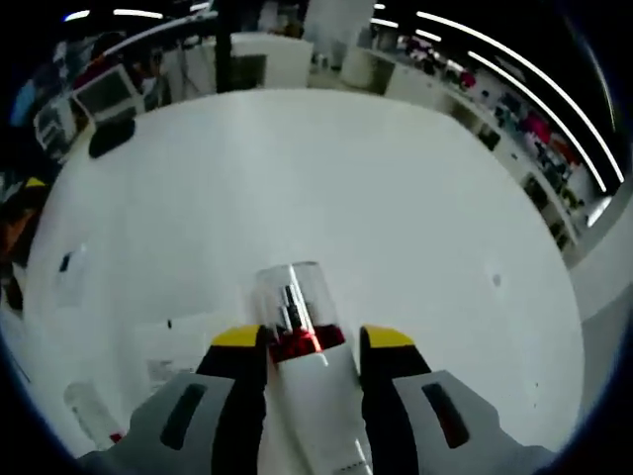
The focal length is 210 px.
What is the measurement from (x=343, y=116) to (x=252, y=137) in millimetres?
167

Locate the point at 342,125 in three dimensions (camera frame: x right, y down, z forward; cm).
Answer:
(4.3, -16.9, 28.7)

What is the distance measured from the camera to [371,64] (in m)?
2.325

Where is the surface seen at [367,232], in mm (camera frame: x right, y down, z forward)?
(46, -4, 179)

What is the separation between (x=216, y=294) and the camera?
12.7cm

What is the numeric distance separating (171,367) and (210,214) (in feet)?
0.406

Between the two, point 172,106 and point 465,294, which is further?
point 172,106

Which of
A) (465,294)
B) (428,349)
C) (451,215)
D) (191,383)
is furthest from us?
(451,215)

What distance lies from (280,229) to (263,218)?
0.017 metres

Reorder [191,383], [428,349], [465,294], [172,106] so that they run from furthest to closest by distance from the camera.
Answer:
[172,106], [465,294], [428,349], [191,383]

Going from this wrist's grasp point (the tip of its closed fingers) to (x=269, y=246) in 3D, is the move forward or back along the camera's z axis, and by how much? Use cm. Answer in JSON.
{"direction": "forward", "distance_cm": 2.7}

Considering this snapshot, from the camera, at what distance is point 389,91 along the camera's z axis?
2.063 metres

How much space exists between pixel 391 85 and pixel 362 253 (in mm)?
2773

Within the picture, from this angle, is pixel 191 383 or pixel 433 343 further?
pixel 433 343

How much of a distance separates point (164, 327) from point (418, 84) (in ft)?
8.785

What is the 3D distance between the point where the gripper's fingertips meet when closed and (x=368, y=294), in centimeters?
3.7

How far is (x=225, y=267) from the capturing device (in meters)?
0.139

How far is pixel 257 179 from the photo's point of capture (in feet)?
0.624

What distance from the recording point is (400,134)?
0.319 meters

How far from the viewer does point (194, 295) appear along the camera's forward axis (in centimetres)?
12.3

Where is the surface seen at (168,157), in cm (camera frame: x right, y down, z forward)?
(-17.1, -9.2, 18.9)

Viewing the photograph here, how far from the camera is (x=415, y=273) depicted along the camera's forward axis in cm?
16.5

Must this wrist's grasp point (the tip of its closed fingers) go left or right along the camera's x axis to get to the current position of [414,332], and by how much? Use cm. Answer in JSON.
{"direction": "right", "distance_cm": 6.5}

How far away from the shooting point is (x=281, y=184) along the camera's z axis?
192 millimetres

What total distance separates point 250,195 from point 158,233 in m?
0.089

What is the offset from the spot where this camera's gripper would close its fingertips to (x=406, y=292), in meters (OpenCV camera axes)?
(0.063, -0.010, 0.026)

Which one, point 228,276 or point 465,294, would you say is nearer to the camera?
point 228,276
